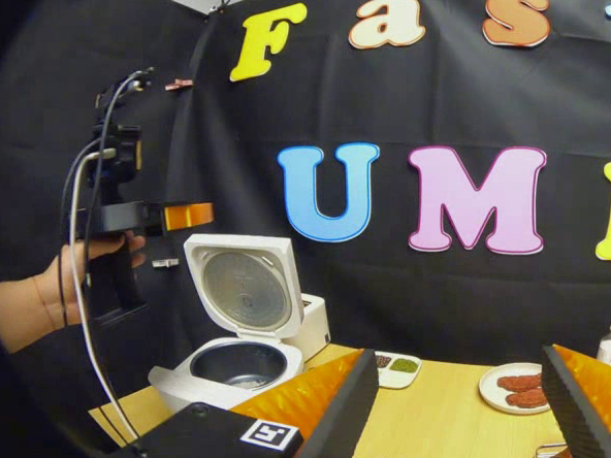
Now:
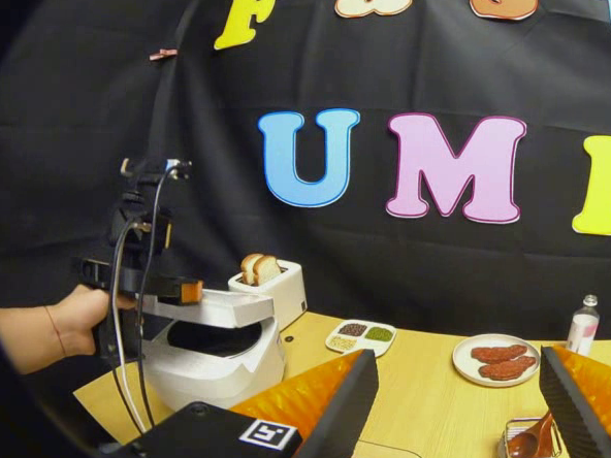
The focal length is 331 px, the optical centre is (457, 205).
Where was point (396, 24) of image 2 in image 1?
[411, 54]
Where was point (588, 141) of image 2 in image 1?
[609, 167]
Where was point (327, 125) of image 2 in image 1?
[347, 159]
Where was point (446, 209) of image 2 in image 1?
[469, 242]
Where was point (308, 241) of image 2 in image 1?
[331, 276]
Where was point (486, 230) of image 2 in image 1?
[510, 261]
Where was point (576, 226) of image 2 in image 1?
[600, 253]
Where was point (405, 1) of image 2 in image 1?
[418, 31]
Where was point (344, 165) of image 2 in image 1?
[365, 200]
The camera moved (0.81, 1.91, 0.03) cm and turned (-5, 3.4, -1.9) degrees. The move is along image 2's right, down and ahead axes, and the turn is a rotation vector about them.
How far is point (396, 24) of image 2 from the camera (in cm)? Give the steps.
In image 1: (411, 54)
Lens distortion: too large to triangulate
Depth by eye ~ 80.5 cm
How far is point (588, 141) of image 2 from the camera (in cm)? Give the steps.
In image 1: (609, 167)
Lens distortion: too large to triangulate
Depth by eye ~ 82.8 cm
